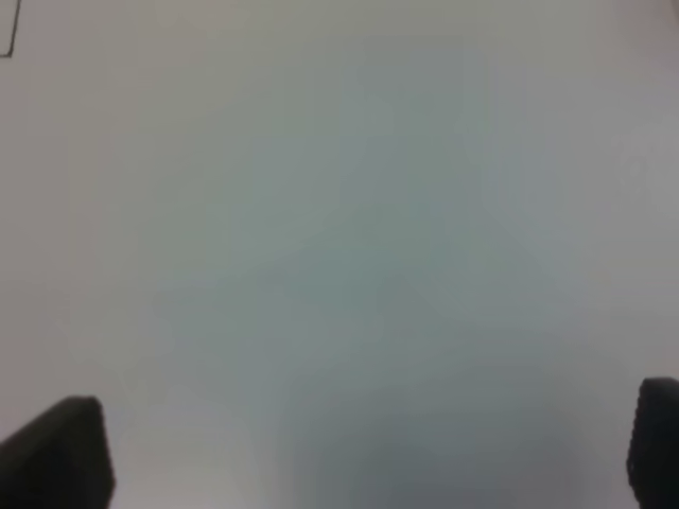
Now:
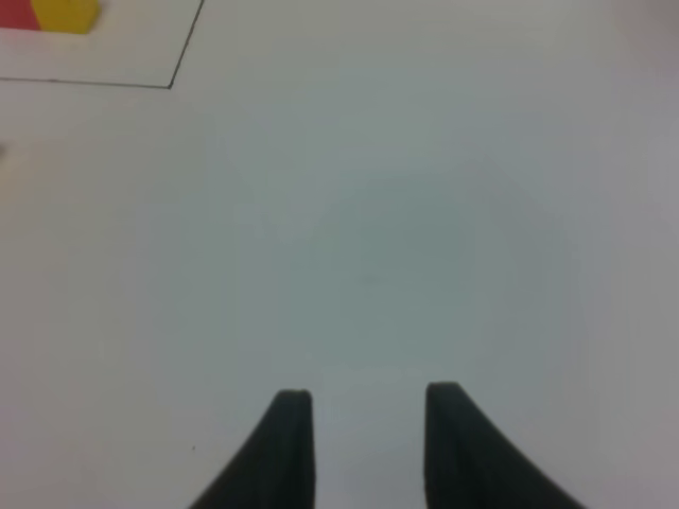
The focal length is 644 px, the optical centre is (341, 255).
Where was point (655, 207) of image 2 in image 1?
[566, 149]
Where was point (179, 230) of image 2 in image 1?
[46, 248]
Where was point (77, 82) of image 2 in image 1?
out of view
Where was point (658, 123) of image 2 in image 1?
[570, 39]
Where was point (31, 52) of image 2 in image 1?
out of view
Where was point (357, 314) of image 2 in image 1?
[260, 325]
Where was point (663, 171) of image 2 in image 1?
[575, 102]
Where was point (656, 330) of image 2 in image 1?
[568, 298]
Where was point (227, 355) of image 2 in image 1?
[123, 397]
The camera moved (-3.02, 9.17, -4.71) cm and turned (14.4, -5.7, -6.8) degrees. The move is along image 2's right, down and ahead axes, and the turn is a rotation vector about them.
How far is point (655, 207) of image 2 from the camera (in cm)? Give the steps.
Same point in image 1: (566, 149)
Lens distortion: small
Corrected for the turn = (566, 149) rotated by (-14.4, 5.7, 6.8) degrees = (641, 343)
Disparity in y = 343 - 207 = 136 px
Pixels from centre = 343 - 255 = 88 px
Depth = (focal length × move down - pixels from centre × move ahead) / disparity = (644 × 9.17 - 88 × (-4.71)) / 136 = (5905.48 - (-414.48)) / 136 = 6319.96 / 136 = 46.5 cm
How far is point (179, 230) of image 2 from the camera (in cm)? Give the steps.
Same point in image 1: (46, 248)
Lens distortion: small
Corrected for the turn = (46, 248) rotated by (-14.4, 5.7, 6.8) degrees = (108, 378)
Disparity in y = 378 - 230 = 148 px
Pixels from centre = 378 - 255 = 123 px
Depth = (focal length × move down - pixels from centre × move ahead) / disparity = (644 × 9.17 - 123 × (-4.71)) / 148 = (5905.48 - (-579.33)) / 148 = 6484.81 / 148 = 43.8 cm
